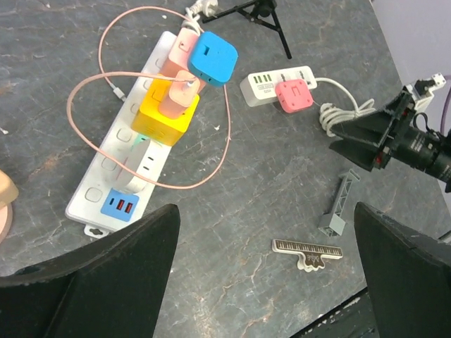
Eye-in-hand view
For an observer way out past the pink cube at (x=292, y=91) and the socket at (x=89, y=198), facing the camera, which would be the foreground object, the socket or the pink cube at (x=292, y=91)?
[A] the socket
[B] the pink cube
B
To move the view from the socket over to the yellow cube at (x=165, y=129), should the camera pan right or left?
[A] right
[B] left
A
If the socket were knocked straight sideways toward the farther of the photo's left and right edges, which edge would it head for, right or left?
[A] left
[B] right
B
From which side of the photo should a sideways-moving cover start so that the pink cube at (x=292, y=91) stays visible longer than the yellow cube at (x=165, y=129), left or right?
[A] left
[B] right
A
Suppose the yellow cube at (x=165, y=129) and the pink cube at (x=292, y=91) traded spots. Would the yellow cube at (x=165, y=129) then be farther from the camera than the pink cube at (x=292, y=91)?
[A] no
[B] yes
B
